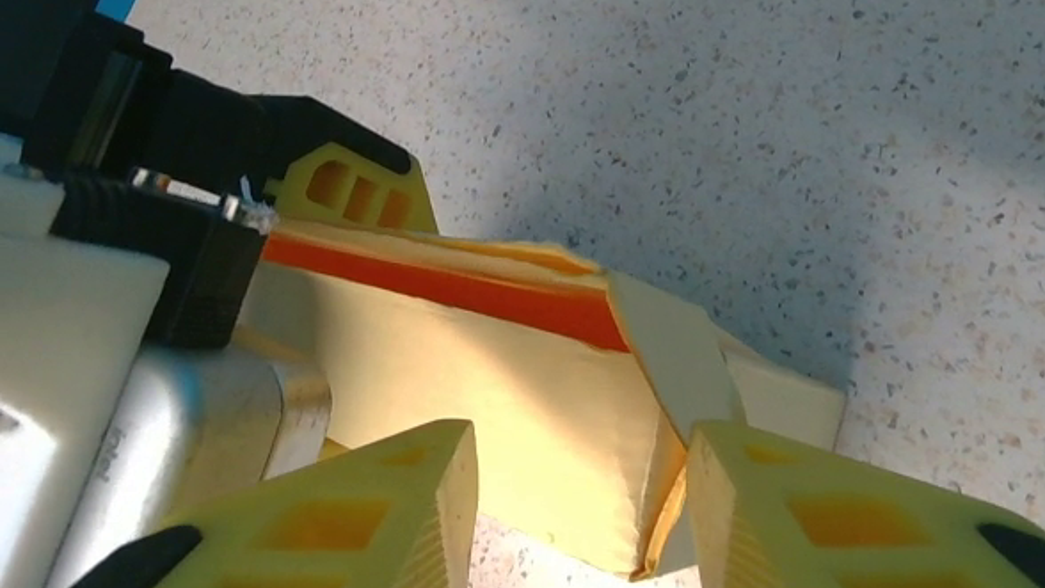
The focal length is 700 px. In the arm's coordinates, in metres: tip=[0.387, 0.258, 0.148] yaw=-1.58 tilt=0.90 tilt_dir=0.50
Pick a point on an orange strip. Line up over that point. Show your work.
Orange strip: pixel (574, 313)
Spot straight below the gripper: (667, 443)
Offset right in the picture ~ -0.016 m
Offset up in the picture ~ 0.023 m
Picture right, in the arm's axes = (cos(yaw), sin(yaw)) = (cos(-1.58), sin(-1.58)) = (-0.009, -1.000)
Picture up, in the arm's axes = (-sin(yaw), cos(yaw)) = (1.000, -0.009)
Move = offset right * picture right + offset up * picture up = -0.016 * (-0.009, -1.000) + 0.023 * (1.000, -0.009) = (0.023, 0.016) m
New position = tip + move = (0.387, 0.258) + (0.023, 0.016) = (0.410, 0.274) m
Length of the move = sqrt(0.023**2 + 0.016**2) = 0.028 m
Already lined up (within 0.02 m)? 0.028 >= 0.02, so no
